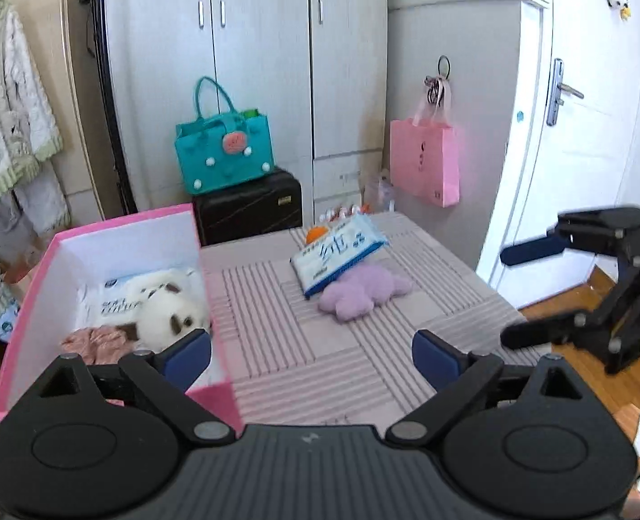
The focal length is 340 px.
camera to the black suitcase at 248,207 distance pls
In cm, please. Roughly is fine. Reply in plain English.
Along the camera's viewing axis, the black suitcase at 248,207 is 103 cm out.

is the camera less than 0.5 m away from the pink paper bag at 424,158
No

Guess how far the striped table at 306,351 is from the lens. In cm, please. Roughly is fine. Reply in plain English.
The estimated depth of the striped table at 306,351 from the camera is 36 cm.

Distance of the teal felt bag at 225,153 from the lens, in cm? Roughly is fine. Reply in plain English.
The distance from the camera to the teal felt bag at 225,153 is 95 cm.

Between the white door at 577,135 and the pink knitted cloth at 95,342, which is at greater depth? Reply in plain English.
Comparing the pink knitted cloth at 95,342 and the white door at 577,135, the more distant object is the white door.

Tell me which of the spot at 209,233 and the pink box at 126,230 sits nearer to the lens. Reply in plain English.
Of the spot at 209,233 and the pink box at 126,230, the one in front from the camera's view is the pink box at 126,230.

